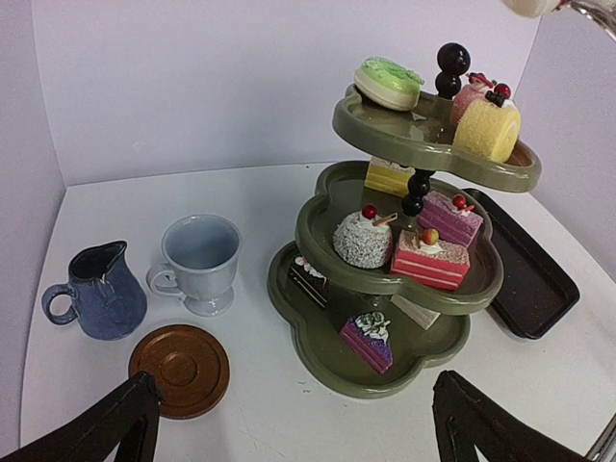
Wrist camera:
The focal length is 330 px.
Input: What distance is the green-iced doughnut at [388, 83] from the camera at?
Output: About 10.6 inches.
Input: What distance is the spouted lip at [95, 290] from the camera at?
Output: About 11.3 inches.
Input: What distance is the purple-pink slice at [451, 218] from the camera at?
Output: About 12.3 inches.
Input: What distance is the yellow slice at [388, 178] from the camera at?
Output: About 14.7 inches.
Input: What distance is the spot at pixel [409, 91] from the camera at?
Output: About 10.9 inches.
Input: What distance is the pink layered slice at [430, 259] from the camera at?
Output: About 10.2 inches.
